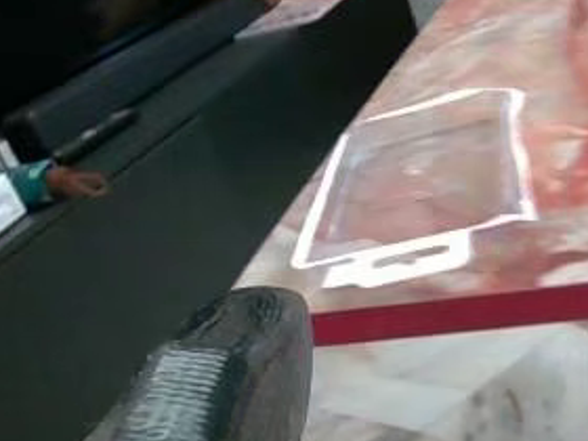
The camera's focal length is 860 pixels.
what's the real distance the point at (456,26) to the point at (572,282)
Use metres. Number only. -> 0.435
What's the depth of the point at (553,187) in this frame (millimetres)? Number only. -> 372
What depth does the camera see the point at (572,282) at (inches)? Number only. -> 12.2
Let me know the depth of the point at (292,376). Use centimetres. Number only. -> 8.8
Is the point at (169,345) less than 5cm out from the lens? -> no
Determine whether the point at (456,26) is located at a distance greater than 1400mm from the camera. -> no
